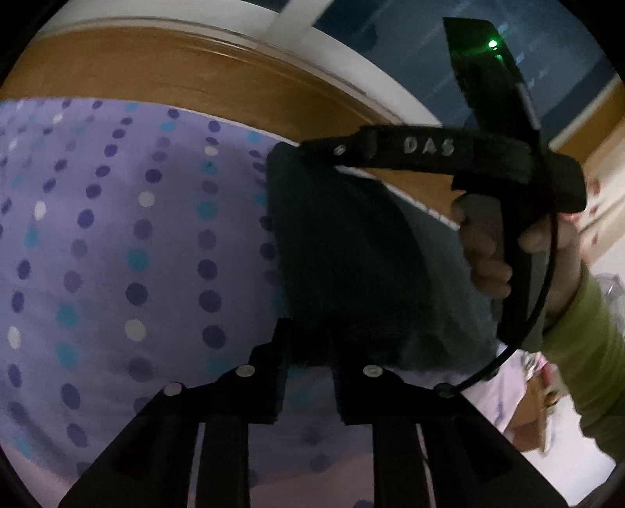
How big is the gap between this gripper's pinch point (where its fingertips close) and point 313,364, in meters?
0.03

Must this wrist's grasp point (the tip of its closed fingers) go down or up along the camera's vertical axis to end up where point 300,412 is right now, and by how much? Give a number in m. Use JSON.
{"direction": "down", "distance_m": 0.050}

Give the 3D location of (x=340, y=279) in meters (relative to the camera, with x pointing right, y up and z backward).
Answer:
(0.019, -0.012, -0.155)

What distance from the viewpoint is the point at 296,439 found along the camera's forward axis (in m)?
0.11

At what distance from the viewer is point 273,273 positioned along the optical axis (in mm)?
156

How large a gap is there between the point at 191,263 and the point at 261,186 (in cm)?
9.1

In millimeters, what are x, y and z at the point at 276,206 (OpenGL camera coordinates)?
(-26, 40, -172)

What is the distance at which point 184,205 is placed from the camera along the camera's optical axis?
14.1cm

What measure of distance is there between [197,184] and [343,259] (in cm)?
11.8

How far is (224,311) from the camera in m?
0.13

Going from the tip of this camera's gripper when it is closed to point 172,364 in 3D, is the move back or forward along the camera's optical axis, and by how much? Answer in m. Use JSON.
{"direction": "back", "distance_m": 0.034}

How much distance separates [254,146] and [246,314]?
0.15 metres

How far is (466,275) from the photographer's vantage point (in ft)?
1.00

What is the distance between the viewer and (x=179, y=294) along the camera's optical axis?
0.378ft

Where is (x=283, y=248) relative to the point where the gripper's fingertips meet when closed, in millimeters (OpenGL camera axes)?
(-18, 43, -29)

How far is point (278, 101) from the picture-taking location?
18.9cm

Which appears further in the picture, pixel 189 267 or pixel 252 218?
pixel 252 218

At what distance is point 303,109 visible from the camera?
7.95 inches

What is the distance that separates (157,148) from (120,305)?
12.3 centimetres

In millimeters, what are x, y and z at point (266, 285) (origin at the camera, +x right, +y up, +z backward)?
(-28, -15, -149)

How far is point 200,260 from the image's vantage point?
0.13m

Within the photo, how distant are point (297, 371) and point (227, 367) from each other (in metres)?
0.04

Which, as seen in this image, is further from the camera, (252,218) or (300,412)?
(252,218)

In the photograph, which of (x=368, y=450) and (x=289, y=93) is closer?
(x=368, y=450)

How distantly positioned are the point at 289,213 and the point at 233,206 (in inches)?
1.64
